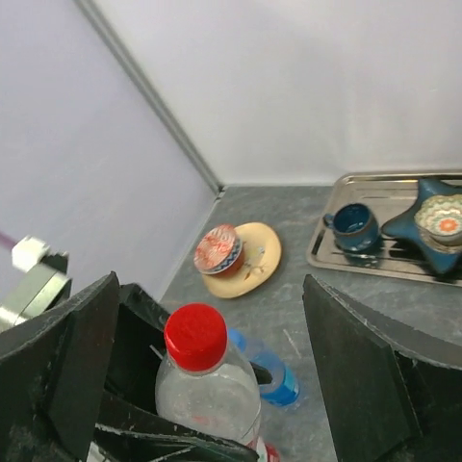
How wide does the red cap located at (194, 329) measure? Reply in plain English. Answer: The width of the red cap located at (194, 329) is 3 cm.
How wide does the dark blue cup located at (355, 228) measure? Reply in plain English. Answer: The width of the dark blue cup located at (355, 228) is 8 cm.
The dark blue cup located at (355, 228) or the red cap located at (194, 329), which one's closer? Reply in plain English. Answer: In this photo, of the red cap located at (194, 329) and the dark blue cup located at (355, 228), the one closer to the camera is the red cap.
